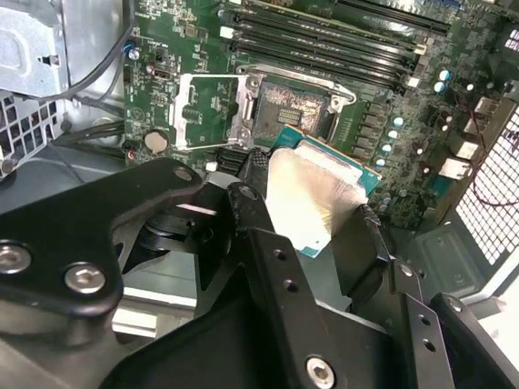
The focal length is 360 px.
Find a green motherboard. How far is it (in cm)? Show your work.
Location: (369, 76)
Opposite edges: (133, 59), (467, 119)
Apparent size = √((467 - 133)² + (119 - 59)²) = 339 px
Real size ≈ 28.2 cm
Distance from the camera = focal length · real size / apparent size = 360 · 28.2 / 339 = 29.9 cm
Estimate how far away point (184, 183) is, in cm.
10.0
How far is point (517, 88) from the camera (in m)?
0.270
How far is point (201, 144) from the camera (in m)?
0.334
